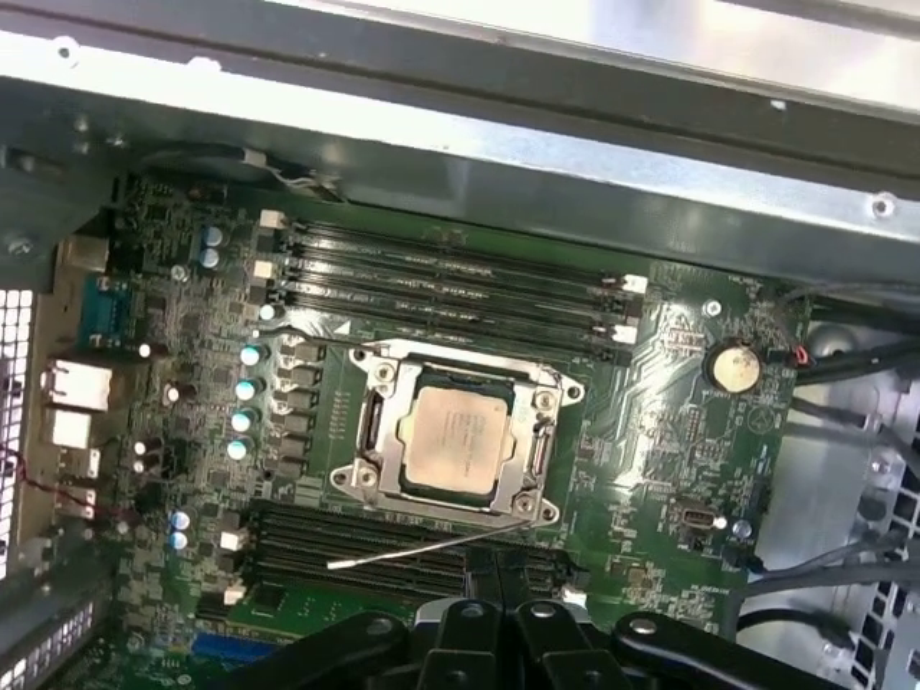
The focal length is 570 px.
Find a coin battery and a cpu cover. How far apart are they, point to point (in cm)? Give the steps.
Coin battery: pixel (732, 367), depth ~ 24.2 cm
Cpu cover: pixel (377, 433), depth ~ 24.6 cm
Offset across the image ~ 15.4 cm
Depth offset = 24.6 - 24.2 = 0.4 cm
Total distance = sqrt(offset across the image**2 + depth offset**2) = sqrt(15.4**2 + 0.4**2) = 15.4 cm
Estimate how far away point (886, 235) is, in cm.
9.6
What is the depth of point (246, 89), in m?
0.093
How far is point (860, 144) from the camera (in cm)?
9.3
